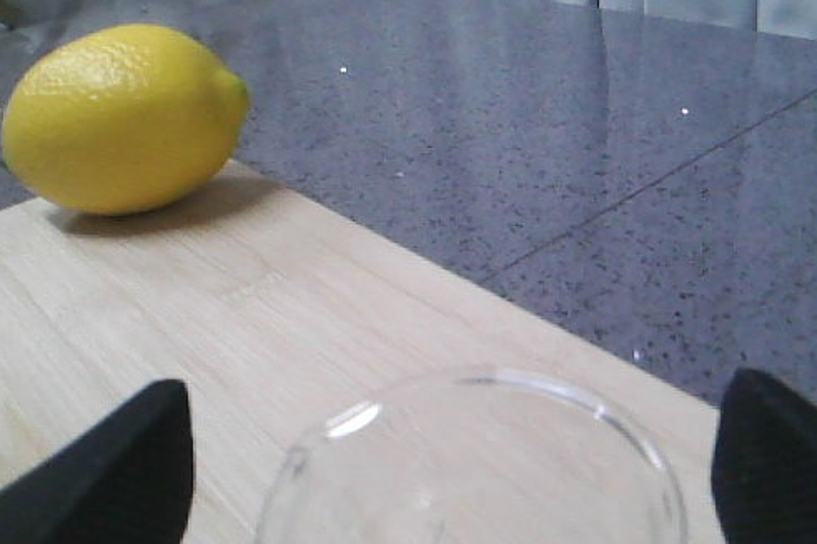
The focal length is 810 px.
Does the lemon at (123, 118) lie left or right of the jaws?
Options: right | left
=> left
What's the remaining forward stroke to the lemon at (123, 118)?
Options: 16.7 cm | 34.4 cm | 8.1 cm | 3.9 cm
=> 16.7 cm
